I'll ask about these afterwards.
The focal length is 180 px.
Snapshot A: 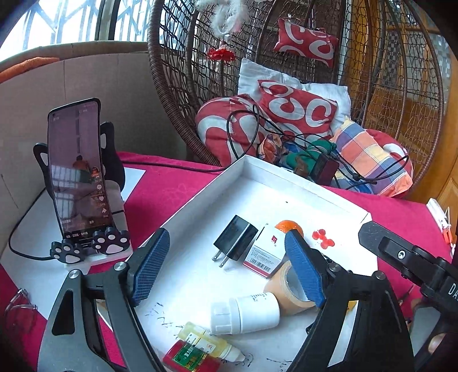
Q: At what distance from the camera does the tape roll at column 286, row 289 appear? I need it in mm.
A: 123
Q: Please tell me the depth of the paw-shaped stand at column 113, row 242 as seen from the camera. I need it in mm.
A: 147
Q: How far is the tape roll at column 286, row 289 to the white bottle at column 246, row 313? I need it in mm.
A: 39
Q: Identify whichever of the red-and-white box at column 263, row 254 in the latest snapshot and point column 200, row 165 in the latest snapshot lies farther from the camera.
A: point column 200, row 165 in the latest snapshot
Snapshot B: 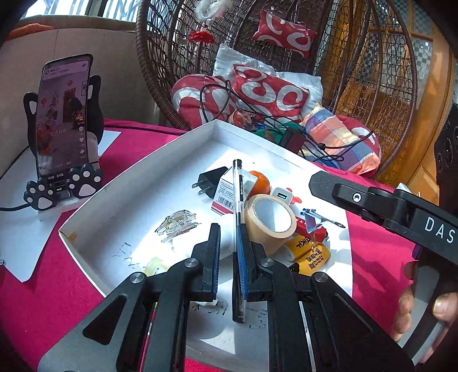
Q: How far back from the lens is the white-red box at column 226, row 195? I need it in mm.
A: 179
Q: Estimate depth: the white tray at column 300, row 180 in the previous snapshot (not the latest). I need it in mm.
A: 272
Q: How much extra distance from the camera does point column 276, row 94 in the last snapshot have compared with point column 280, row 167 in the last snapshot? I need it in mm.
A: 364
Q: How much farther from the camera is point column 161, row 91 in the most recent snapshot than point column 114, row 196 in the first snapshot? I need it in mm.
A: 110
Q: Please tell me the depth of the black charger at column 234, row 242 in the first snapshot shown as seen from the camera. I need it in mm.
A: 178
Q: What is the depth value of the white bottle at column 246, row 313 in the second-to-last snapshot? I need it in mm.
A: 116
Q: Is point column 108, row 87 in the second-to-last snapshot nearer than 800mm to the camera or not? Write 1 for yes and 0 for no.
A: 1
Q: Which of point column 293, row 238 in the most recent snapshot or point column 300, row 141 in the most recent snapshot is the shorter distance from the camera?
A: point column 293, row 238 in the most recent snapshot
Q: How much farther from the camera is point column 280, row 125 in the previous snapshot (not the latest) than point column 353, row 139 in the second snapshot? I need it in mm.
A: 178
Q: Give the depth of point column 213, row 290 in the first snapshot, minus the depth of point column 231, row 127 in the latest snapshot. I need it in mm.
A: -147
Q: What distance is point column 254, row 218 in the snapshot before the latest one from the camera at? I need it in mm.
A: 246
